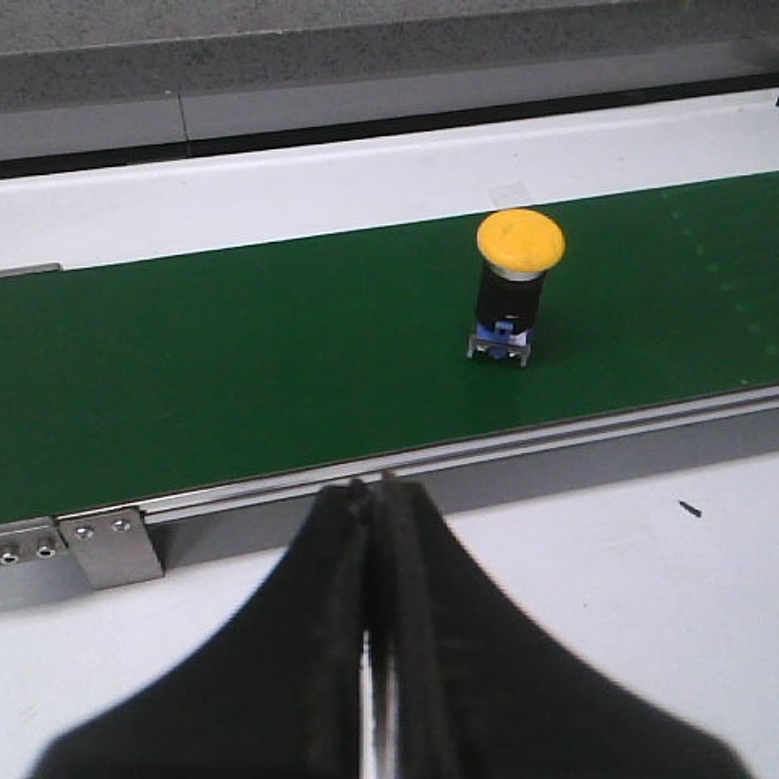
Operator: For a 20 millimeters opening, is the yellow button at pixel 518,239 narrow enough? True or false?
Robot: false
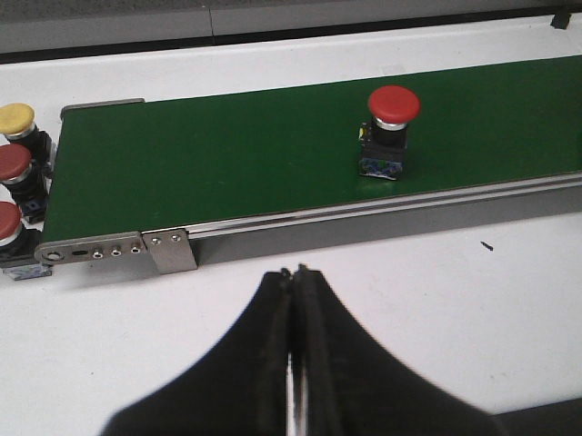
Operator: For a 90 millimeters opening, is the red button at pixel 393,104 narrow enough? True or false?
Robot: true
